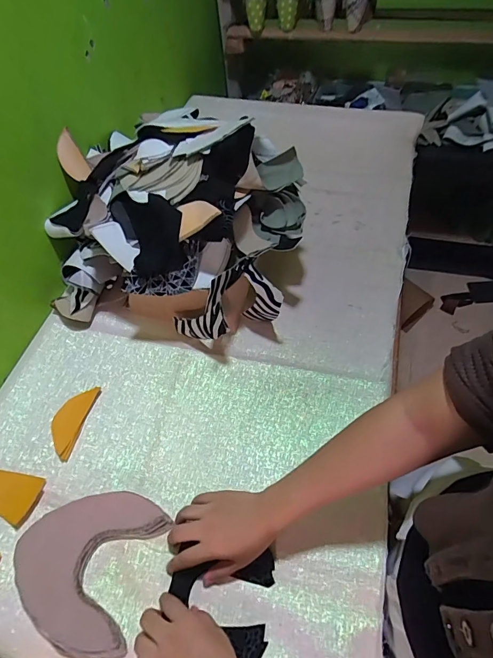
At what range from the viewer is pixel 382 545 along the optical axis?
48.2cm

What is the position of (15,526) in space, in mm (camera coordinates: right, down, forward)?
(-300, 256, 515)

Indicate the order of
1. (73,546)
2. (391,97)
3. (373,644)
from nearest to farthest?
(373,644), (73,546), (391,97)

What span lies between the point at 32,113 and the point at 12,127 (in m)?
0.046

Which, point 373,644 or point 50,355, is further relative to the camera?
point 50,355

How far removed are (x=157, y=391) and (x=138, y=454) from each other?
0.099 m

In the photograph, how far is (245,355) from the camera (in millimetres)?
643

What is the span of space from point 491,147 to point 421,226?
332mm

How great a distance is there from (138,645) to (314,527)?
229mm

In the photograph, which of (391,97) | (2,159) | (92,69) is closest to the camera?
(2,159)

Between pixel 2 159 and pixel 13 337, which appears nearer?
pixel 2 159

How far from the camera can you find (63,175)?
67.7 cm

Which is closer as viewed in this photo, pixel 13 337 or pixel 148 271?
pixel 148 271

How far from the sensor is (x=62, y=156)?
666 mm

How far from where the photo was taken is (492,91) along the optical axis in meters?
1.021

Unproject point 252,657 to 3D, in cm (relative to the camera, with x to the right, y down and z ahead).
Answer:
(0.7, 35.4, 42.8)

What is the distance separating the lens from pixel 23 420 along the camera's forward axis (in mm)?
602

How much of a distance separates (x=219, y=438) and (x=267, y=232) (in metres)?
0.320

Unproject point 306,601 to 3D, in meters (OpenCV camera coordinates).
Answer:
(0.070, 0.316, 0.462)

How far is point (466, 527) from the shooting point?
0.279 meters

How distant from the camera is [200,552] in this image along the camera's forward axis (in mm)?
451

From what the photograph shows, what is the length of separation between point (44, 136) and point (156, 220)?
0.855ft

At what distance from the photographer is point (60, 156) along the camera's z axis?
665 millimetres
